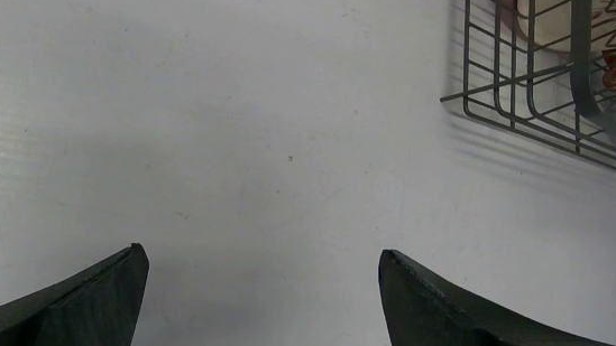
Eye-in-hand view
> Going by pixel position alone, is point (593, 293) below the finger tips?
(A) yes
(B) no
A
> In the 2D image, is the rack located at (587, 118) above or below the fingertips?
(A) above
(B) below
A
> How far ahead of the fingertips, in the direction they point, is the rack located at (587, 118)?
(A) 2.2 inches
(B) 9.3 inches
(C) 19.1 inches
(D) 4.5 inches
D
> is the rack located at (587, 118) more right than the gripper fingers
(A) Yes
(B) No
A
